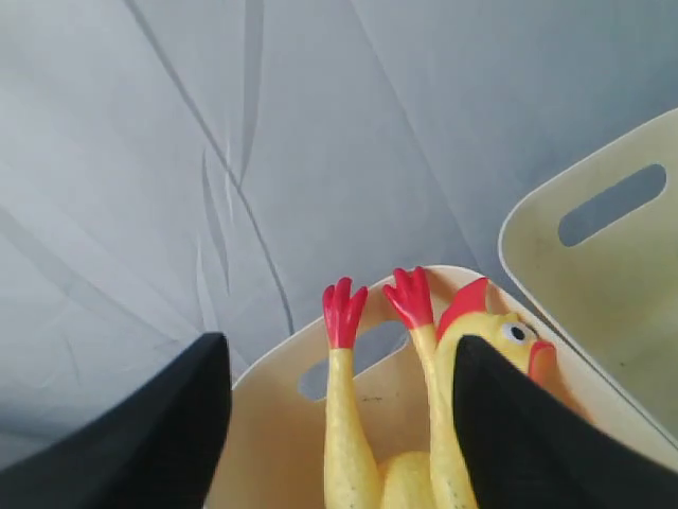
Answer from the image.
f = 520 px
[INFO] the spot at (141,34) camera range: 32.3 centimeters
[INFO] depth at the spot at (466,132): 41.6 centimeters
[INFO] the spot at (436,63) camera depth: 37.7 centimeters
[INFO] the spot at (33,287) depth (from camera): 41.2 centimeters
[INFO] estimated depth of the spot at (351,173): 41.1 centimeters
